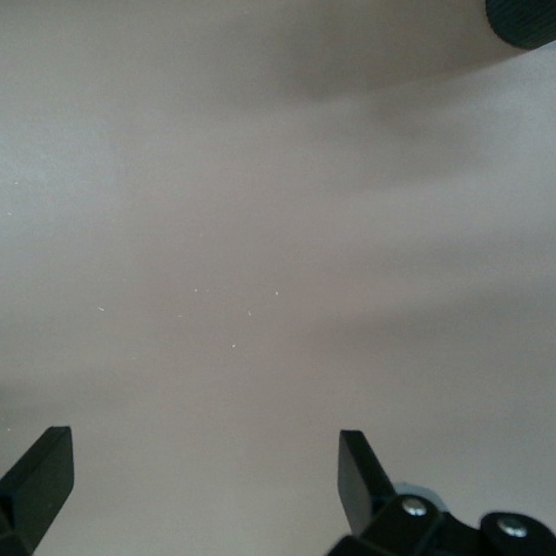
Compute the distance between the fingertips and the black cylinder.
About 17.7 in
